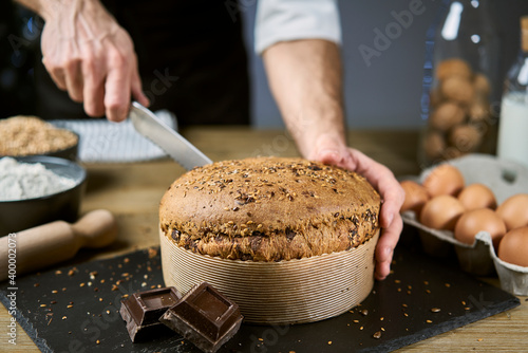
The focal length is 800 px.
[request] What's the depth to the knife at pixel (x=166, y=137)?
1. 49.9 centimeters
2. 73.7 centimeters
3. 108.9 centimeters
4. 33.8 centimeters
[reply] 2
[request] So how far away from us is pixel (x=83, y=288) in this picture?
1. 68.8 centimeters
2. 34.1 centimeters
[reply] 1
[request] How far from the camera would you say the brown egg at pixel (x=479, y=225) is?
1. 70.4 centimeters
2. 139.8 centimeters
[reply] 1
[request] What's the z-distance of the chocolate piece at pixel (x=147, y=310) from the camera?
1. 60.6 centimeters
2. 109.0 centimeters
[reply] 1
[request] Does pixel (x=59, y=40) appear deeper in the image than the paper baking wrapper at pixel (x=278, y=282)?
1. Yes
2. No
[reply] 1
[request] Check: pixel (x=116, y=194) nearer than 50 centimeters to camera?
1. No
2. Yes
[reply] 1
